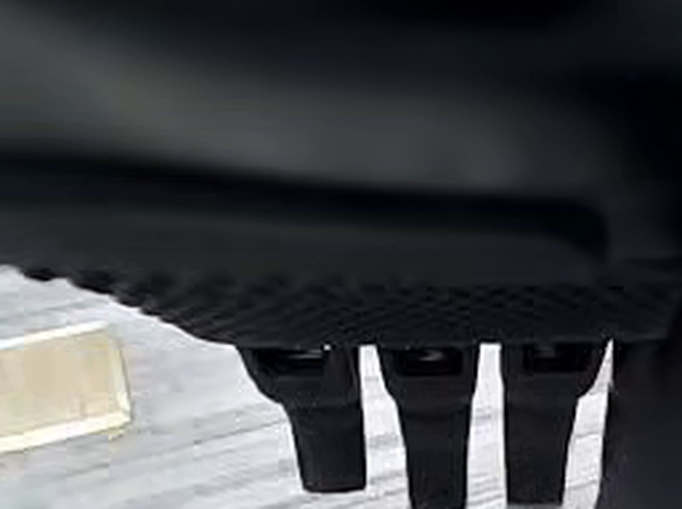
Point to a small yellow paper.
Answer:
(49, 388)

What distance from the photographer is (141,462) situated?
2.316ft

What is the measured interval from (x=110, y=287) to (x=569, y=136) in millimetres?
47

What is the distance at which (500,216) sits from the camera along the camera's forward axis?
0.210 ft

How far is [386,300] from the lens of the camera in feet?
0.26

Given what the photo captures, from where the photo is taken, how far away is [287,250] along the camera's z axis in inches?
2.76

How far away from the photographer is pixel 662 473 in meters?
0.07

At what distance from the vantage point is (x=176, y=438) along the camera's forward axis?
0.72 meters

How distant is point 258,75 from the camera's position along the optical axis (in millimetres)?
58

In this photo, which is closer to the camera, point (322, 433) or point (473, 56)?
point (473, 56)

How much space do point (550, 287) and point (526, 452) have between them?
0.222 ft

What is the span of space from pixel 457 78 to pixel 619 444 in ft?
0.16

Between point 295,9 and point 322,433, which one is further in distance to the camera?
point 322,433

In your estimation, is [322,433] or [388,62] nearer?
[388,62]

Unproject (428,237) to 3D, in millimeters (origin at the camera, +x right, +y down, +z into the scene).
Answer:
(7, -1, 67)

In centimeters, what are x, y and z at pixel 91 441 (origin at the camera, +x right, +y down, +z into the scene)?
(-21.2, 16.3, 72.2)

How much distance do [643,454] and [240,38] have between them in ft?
0.17

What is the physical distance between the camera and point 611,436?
9.0cm
